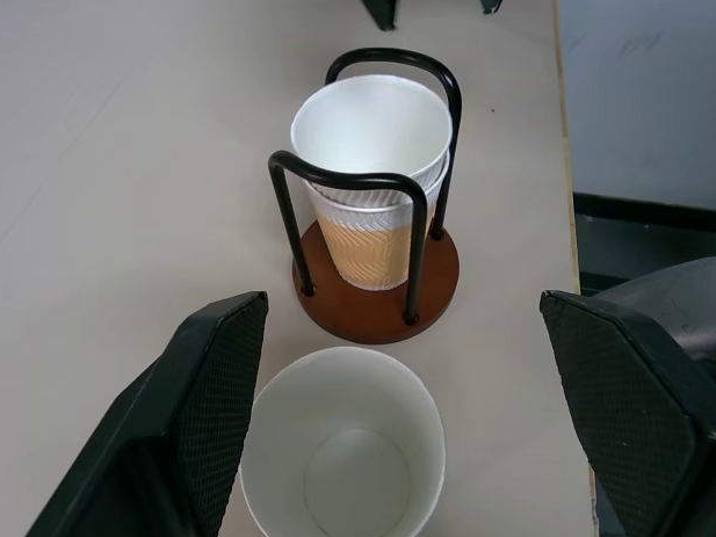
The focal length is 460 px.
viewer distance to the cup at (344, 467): 0.235 m
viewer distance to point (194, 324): 0.079 m
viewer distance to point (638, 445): 0.068 m
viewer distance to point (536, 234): 0.304 m
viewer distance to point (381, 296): 0.278 m
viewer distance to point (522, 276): 0.288 m
